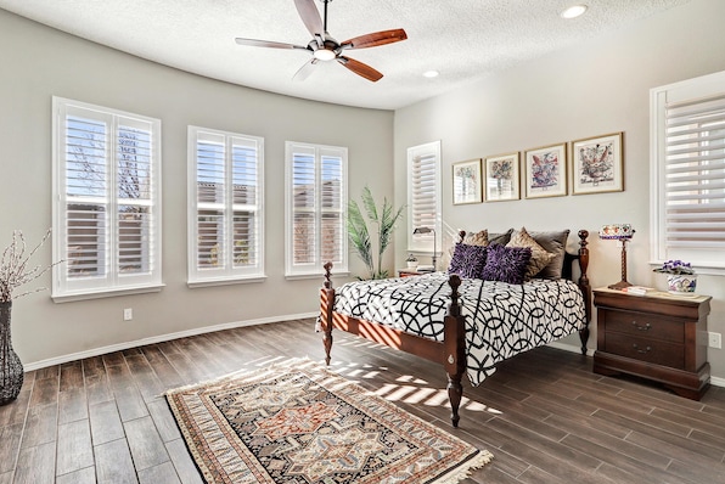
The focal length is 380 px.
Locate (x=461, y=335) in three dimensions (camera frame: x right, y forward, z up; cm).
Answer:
(64, 245, -61)

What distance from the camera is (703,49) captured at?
308cm

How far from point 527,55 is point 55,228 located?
16.7 feet

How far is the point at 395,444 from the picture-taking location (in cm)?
218

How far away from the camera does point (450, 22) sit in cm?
339

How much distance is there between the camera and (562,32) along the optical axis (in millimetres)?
3611

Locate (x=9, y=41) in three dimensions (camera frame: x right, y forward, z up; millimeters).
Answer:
(-3065, 3247, 1735)

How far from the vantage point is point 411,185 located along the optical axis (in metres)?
5.79

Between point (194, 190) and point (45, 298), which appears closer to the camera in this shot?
point (45, 298)

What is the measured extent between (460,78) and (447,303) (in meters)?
3.28

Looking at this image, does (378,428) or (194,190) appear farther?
(194,190)

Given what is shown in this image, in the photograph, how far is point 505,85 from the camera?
4507 millimetres

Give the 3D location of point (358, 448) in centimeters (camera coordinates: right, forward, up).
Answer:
(-2, 215, -118)

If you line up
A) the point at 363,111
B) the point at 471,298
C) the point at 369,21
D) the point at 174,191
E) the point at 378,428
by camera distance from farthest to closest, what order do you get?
the point at 363,111, the point at 174,191, the point at 369,21, the point at 471,298, the point at 378,428

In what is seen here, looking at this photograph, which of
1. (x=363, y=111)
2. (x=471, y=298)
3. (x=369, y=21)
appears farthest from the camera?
(x=363, y=111)

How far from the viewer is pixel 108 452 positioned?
2.12 metres

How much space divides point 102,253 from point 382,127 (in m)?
4.17

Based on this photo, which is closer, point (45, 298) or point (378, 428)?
point (378, 428)

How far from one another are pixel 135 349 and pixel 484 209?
4335 mm

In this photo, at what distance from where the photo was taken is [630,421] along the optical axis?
2457 mm

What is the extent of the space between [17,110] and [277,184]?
267 centimetres

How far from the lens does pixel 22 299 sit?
11.1ft

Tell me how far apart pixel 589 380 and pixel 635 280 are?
106 centimetres
